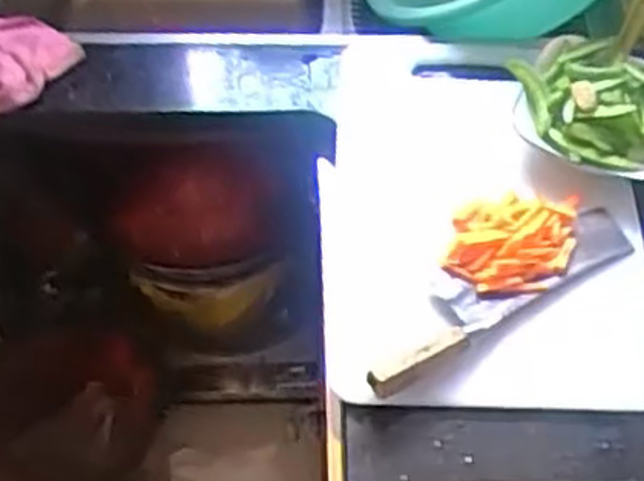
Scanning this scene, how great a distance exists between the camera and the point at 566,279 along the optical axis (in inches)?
33.97

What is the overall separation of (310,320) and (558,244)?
595mm

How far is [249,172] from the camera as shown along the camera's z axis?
1.22 metres

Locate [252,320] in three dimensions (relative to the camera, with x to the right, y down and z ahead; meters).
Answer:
(-0.109, 0.126, 1.543)

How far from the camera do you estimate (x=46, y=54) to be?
101.9cm

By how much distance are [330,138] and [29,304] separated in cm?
67.9

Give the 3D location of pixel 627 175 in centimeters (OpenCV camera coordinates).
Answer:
(29.1, -6.2, 90.9)

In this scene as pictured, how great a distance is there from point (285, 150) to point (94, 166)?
0.37 metres

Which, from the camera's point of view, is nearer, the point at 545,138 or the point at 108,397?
the point at 545,138

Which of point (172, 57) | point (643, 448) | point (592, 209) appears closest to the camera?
point (643, 448)

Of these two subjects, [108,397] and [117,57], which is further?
[108,397]

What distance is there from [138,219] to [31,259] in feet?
0.64

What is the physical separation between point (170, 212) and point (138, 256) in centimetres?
11.6

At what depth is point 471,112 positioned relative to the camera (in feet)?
3.19

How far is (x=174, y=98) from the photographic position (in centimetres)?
98.9

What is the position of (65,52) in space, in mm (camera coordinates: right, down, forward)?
(-268, -197, 1028)

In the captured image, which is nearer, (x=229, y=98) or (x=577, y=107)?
(x=577, y=107)

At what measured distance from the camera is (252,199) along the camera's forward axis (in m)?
1.26

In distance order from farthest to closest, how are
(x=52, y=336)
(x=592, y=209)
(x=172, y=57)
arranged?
(x=52, y=336) > (x=172, y=57) > (x=592, y=209)

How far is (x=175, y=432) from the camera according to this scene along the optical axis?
159.4 centimetres

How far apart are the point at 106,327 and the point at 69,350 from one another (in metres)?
0.06

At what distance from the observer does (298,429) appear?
1589 millimetres

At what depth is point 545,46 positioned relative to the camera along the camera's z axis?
3.239 ft
